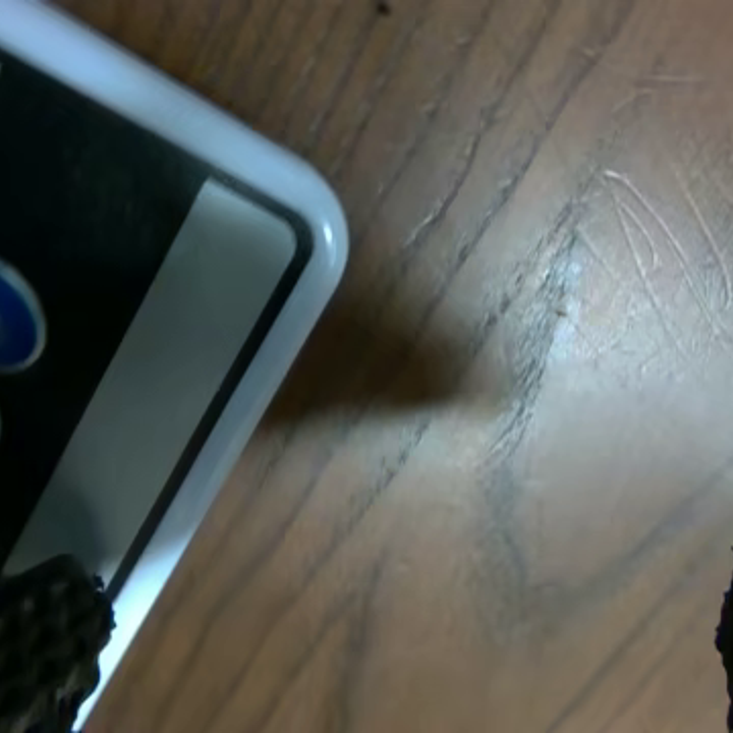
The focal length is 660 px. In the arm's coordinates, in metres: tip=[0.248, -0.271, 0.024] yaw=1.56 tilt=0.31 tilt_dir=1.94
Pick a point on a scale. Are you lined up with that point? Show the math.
Scale: at (55, 253)
Going straight down, the gripper lands at: (364, 487)
Offset right in the image ≈ -0.042 m
Offset up in the image ≈ 0.050 m
Image right, in the arm's axes = (cos(yaw), sin(yaw)) = (cos(1.56), sin(1.56)) = (0.011, 1.000)
Image up, in the arm's axes = (-sin(yaw), cos(yaw)) = (-1.000, 0.011)
Move = offset right · image right + offset up · image up = -0.042 · (0.011, 1.000) + 0.050 · (-1.000, 0.011) = (-0.050, -0.041) m
Target = tip + move = (0.248, -0.271) + (-0.050, -0.041) = (0.198, -0.312) m
Distance to move = √((-0.050)² + (-0.041)²) = 0.065 m
Lined up (within 0.02 m)? 0.065 ≥ 0.02, so no
